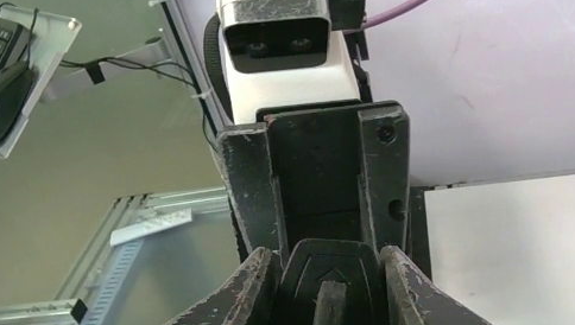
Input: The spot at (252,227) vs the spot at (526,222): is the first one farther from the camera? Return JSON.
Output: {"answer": false}
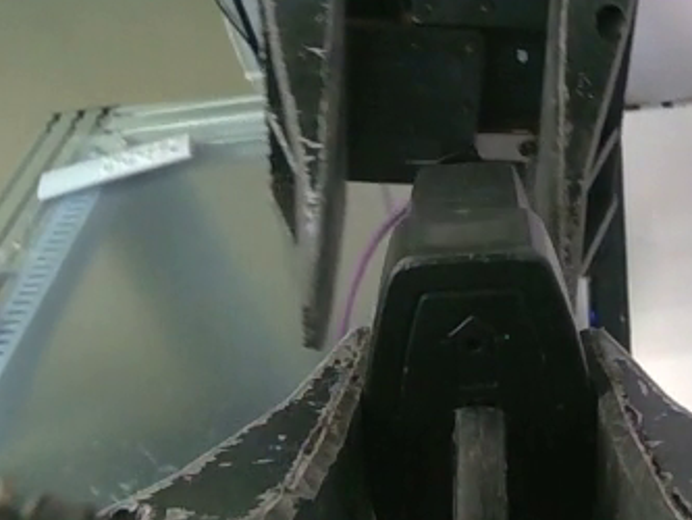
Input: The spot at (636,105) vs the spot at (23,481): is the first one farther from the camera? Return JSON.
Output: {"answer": true}
